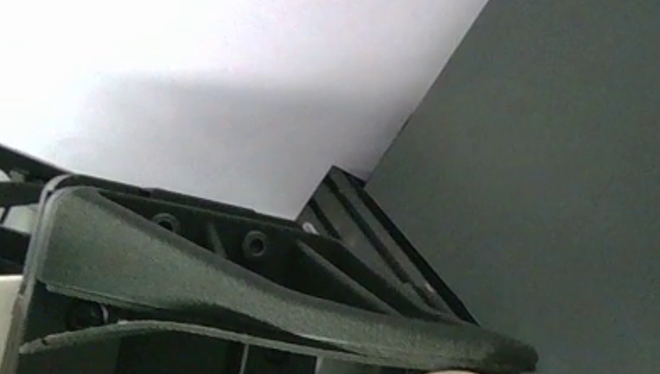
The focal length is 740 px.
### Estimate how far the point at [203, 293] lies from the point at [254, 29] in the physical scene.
They're about 21.6in apart.

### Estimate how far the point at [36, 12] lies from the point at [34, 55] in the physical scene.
They're about 1.4in apart.

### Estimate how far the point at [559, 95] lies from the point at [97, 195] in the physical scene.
They're about 18.3in apart.

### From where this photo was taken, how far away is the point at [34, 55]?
Roughly 24.4in.

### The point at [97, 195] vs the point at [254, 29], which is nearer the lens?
That's the point at [97, 195].

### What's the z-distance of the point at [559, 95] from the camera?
Its depth is about 21.8in.

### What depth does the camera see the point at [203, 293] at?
Maybe 5.5in.

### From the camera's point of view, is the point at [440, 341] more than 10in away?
no

